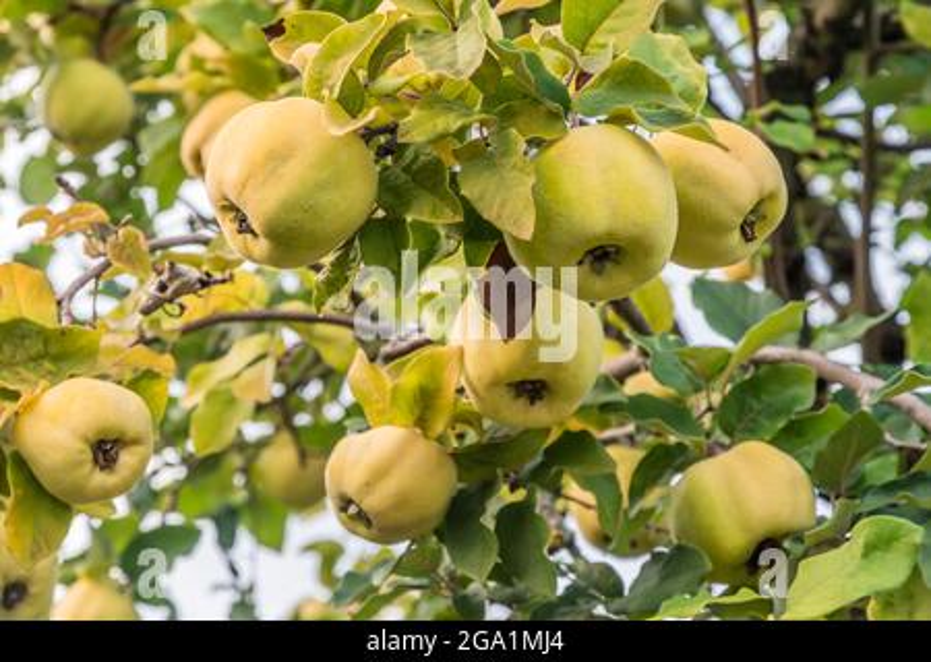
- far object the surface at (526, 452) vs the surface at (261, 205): the surface at (526, 452)
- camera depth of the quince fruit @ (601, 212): 124cm
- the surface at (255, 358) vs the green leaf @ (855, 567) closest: the green leaf @ (855, 567)
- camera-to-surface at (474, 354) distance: 144cm
